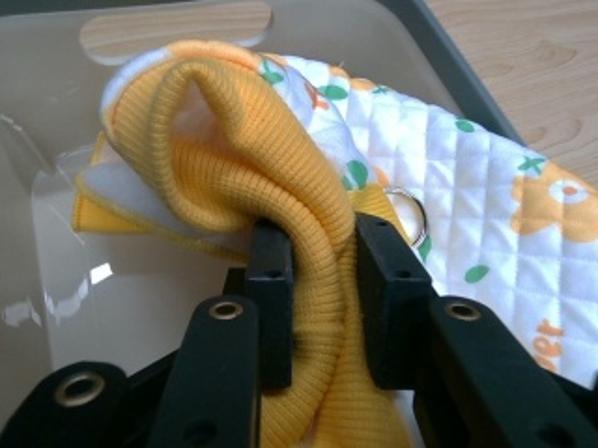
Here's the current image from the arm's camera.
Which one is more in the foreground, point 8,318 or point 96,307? point 8,318
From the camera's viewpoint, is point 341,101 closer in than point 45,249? yes
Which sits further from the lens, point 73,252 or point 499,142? point 73,252
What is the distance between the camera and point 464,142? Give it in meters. 0.14 m
